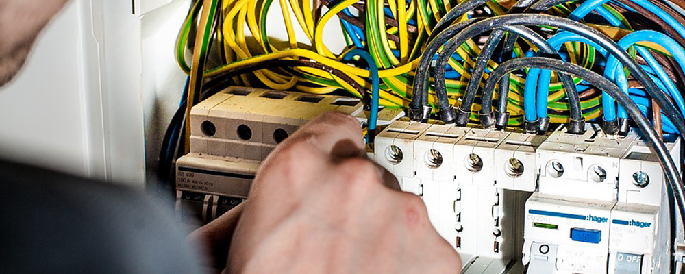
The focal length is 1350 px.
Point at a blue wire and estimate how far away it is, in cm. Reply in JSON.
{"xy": [373, 88], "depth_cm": 57.9}
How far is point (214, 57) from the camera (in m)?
0.643
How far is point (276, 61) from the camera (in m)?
0.607
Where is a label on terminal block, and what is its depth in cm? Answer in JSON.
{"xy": [214, 181], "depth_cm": 59.8}
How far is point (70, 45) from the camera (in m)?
0.558
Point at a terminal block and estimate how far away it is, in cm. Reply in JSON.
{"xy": [244, 142], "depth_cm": 59.9}
